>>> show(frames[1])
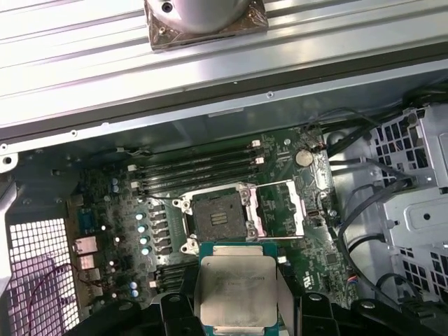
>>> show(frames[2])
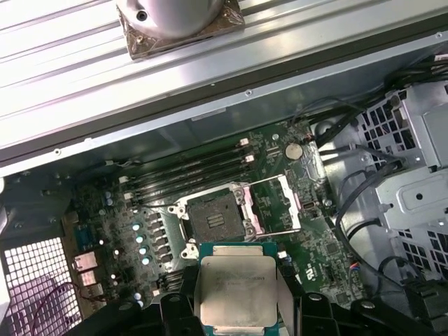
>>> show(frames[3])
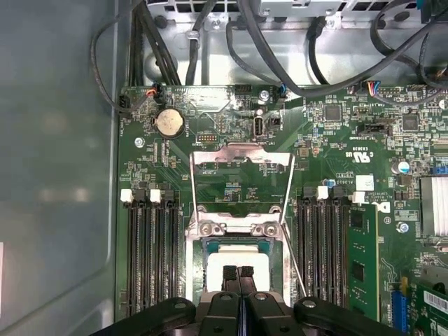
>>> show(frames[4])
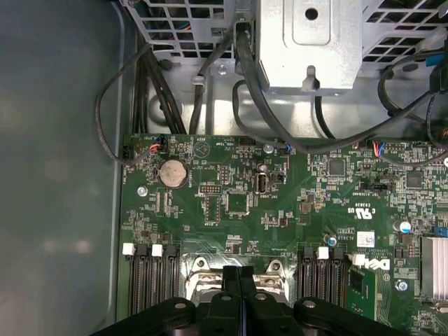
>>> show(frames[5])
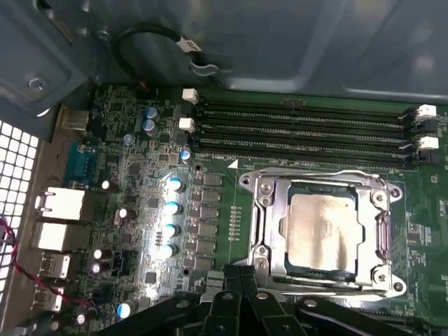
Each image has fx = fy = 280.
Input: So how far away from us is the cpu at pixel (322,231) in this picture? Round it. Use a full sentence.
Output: The range from the camera to the cpu at pixel (322,231) is 0.16 meters.
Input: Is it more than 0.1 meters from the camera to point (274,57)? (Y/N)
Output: Y
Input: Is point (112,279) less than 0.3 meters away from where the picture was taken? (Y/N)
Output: Y
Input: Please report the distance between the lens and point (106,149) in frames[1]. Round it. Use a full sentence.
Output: Point (106,149) in frames[1] appears at a camera distance of 0.28 meters.
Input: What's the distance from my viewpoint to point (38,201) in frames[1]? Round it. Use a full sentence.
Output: The camera is separated from point (38,201) in frames[1] by 0.24 meters.
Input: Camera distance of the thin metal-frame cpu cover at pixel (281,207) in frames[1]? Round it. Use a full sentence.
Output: In camera coordinates, the thin metal-frame cpu cover at pixel (281,207) in frames[1] has a depth of 0.33 meters.
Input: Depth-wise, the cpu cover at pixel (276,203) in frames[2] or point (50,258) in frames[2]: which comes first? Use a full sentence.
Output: Of the two, the cpu cover at pixel (276,203) in frames[2] and point (50,258) in frames[2], the one nearest the camera is point (50,258) in frames[2].
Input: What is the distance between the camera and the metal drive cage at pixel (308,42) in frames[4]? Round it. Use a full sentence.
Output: The camera is separated from the metal drive cage at pixel (308,42) in frames[4] by 0.13 meters.
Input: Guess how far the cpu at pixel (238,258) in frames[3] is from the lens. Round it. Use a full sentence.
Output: Measured from the camera, the cpu at pixel (238,258) in frames[3] is 0.19 meters away.
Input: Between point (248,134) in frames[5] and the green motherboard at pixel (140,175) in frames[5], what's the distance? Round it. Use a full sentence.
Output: Between point (248,134) in frames[5] and the green motherboard at pixel (140,175) in frames[5], the distance is 0.08 meters.
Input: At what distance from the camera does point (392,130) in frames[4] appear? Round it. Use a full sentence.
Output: Point (392,130) in frames[4] has a depth from the camera of 0.22 meters.
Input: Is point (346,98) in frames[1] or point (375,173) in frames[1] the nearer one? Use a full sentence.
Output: Point (346,98) in frames[1] and point (375,173) in frames[1] differ in depth, and the closer of them is point (346,98) in frames[1].
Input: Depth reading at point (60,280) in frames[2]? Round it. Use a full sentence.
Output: Looking through the camera, point (60,280) in frames[2] is about 0.28 meters away.
